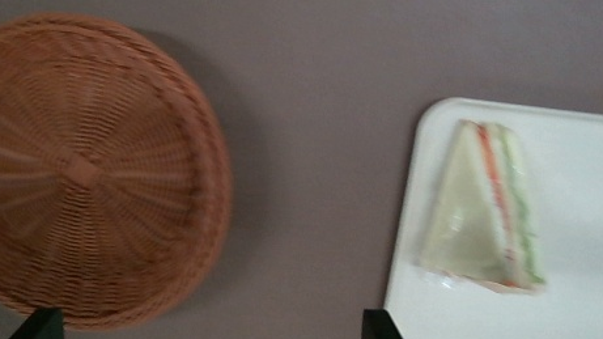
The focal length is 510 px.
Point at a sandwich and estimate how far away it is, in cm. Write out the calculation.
Location: (485, 212)
Opposite edges: (477, 282), (519, 146)
Size in the image = sqrt((519 - 477)**2 + (282 - 146)**2) = 142 px
True size ~ 13.3 cm
Distance = focal length * true size / size in the image = 510 * 13.3 / 142 = 47.8 cm
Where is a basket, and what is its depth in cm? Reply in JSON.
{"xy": [75, 170], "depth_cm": 49.4}
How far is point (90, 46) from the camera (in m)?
0.451
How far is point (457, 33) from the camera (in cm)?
44.4
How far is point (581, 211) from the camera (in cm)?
46.4
